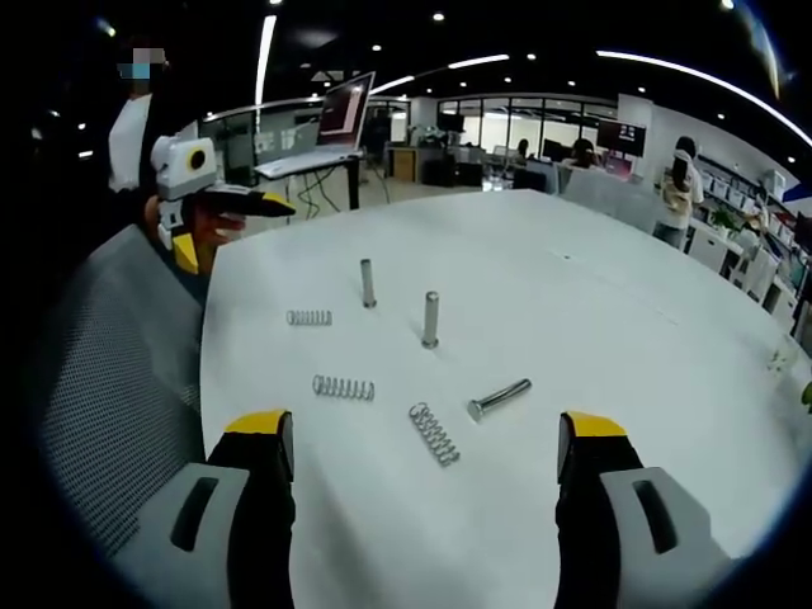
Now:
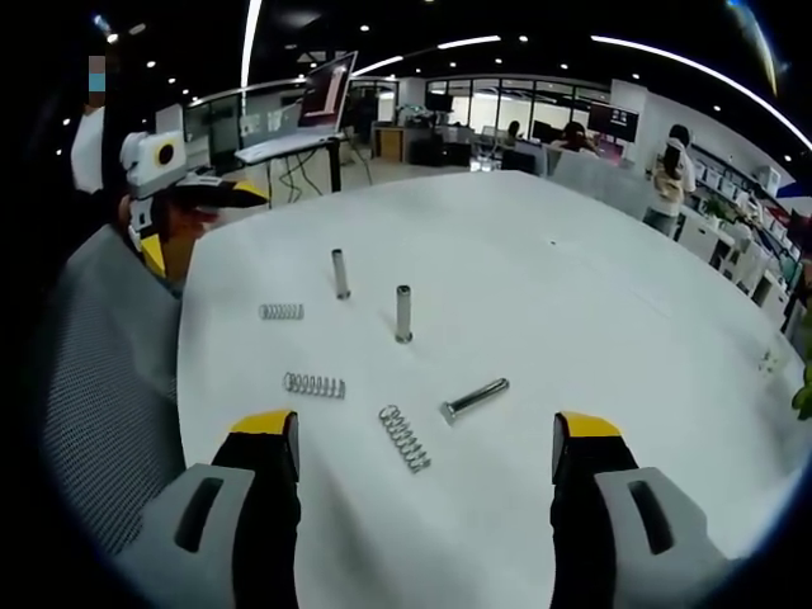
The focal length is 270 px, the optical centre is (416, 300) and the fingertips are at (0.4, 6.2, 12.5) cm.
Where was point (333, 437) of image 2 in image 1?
[361, 435]
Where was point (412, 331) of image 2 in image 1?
[438, 337]
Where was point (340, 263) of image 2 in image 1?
[368, 272]
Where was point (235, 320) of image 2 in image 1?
[261, 325]
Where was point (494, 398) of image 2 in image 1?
[518, 397]
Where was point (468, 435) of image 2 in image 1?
[494, 431]
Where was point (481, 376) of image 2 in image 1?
[504, 377]
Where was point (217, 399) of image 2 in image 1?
[241, 402]
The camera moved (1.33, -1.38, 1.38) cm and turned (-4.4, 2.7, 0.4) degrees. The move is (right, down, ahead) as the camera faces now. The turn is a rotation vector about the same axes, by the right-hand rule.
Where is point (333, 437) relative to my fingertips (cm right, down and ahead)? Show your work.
Match in image 1: (361, 435)
Lens distortion: too large to triangulate
Depth ≈ 17.2 cm
Right of the camera ≈ -6.1 cm
Down from the camera ≈ 10.0 cm
From the fingertips = (right, down, depth) - fingertips = (-6.1, 10.0, 17.2) - (0.4, 6.2, 12.5) = (-6.5, 3.8, 4.7) cm
Would closing now pinch that exact spot? no
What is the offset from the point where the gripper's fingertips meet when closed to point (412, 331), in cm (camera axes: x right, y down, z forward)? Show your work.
Match in image 1: (438, 337)
Lens distortion: small
Without the rotation = (438, 337) rotated by (4.4, -2.7, -0.4) degrees = (425, 316)
Shift in y = 316 - 331 = -15 px
Pixels from centre = 316 - 300 = 16 px
Depth = (focal length × move down - pixels from centre × move ahead) / shift = (270 × (-1.38) - 16 × 1.38) / (-15) = (-372.6 - 22.08) / (-15) = -394.68 / (-15) = 26.3 cm
Right of the camera = (x - centre x) × depth / focal length = (412 - 416) × 26.3 / 270 = -0.4 cm
Down from the camera = (y - centre y) × depth / focal length = (331 - 300) × 26.3 / 270 = 3.0 cm
From the fingertips = (right, down, depth) - fingertips = (-0.4, 3.0, 26.3) - (0.4, 6.2, 12.5) = (-0.8, -3.2, 13.8) cm
Would closing now pinch that exact spot? no
